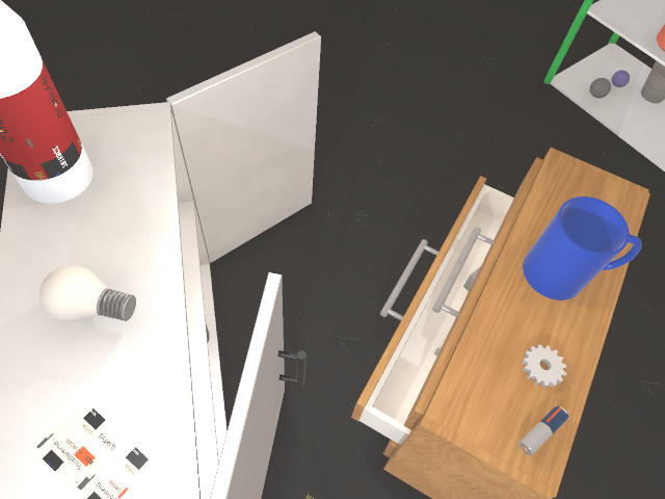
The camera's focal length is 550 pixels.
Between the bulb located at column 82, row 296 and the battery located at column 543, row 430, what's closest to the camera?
bulb
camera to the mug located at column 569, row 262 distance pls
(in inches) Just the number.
25.3
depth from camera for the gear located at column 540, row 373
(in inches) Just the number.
25.5
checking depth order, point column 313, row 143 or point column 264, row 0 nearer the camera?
point column 313, row 143
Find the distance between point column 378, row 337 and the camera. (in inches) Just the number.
38.2
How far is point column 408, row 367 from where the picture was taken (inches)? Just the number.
32.9
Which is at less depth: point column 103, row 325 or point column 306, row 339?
point column 103, row 325
